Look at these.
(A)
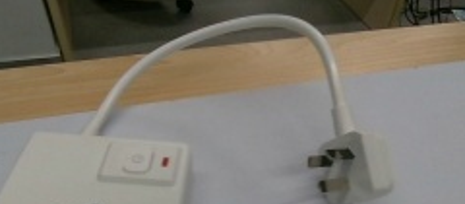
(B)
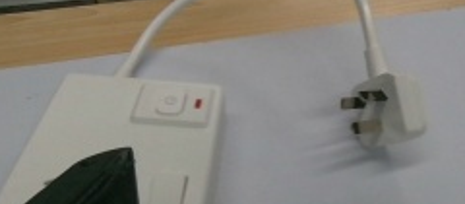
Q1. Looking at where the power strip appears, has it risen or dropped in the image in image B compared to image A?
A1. risen

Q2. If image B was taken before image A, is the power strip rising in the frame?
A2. no

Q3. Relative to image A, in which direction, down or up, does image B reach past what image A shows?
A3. down

